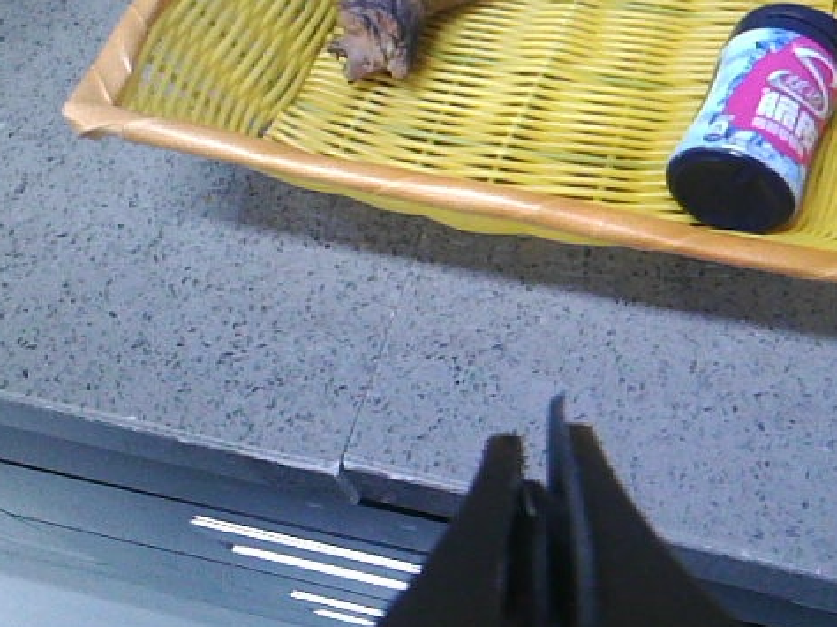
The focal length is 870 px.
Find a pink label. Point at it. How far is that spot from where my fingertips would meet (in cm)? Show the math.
Where the fingertips would meet: at (548, 498), depth ≈ 11.7 cm
Pink label: at (784, 99), depth ≈ 30.6 cm
Forward = object depth - fingertip depth = 30.6 - 11.7 = 18.9 cm
Right of the fingertips ≈ 8.8 cm
Down from the fingertips ≈ -8.8 cm
Straight-line distance = √(forward² + right² + down²) = √(18.9² + 8.8² + (-8.8)²) = 22.6 cm
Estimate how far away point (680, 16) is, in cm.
39.2
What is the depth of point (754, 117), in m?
0.300
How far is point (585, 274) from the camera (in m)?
0.330
